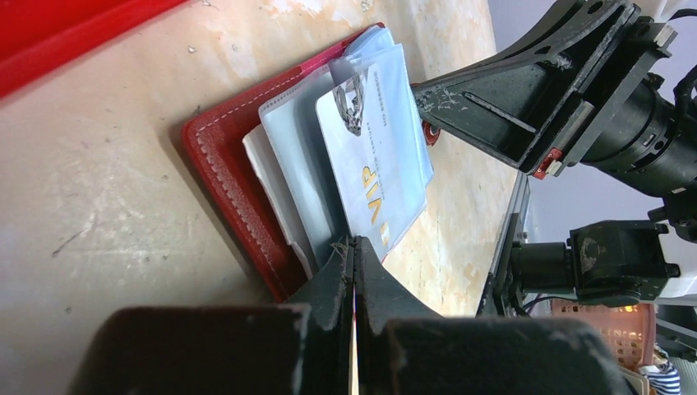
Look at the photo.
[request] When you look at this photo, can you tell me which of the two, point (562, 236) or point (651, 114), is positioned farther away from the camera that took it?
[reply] point (562, 236)
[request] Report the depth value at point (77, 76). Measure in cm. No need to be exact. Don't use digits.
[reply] eight centimetres
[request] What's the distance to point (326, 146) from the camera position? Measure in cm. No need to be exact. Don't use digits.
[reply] thirteen centimetres
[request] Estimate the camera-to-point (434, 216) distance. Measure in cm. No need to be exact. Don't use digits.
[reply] twenty-six centimetres
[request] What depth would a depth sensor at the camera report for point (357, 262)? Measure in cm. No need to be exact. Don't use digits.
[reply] eleven centimetres
